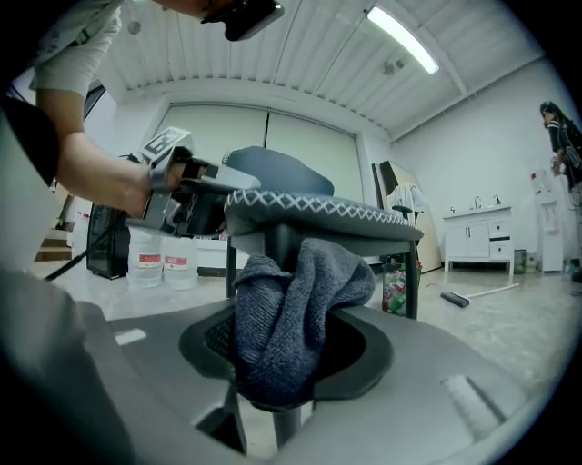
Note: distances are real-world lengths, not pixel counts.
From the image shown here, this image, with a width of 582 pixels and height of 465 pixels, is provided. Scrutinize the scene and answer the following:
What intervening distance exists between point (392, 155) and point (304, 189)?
133.63 inches

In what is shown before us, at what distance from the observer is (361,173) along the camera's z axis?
2338 mm

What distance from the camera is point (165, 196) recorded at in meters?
0.13

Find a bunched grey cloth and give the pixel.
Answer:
[291,318]

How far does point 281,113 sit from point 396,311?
3.01 meters

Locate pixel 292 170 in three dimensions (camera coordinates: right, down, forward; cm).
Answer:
(1.8, -25.9, 57.4)

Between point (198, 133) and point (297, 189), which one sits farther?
point (198, 133)

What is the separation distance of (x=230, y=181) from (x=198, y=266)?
4.953 ft

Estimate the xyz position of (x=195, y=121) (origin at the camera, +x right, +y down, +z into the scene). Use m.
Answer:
(-1.502, -1.745, 1.612)

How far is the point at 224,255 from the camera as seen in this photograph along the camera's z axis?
1.40m

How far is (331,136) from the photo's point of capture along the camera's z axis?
7.476 feet

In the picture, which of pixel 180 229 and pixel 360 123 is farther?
pixel 360 123

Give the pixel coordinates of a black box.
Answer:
(105, 242)

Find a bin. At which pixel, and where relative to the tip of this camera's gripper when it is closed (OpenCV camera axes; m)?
(393, 285), offset (0.601, 0.268, 0.526)

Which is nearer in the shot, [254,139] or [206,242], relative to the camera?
[206,242]

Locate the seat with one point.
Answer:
[319, 217]

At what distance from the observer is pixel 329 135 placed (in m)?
2.27

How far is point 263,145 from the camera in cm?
189.4

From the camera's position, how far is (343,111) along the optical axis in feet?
6.94

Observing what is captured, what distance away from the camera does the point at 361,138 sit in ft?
7.50

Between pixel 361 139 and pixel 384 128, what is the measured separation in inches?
36.85
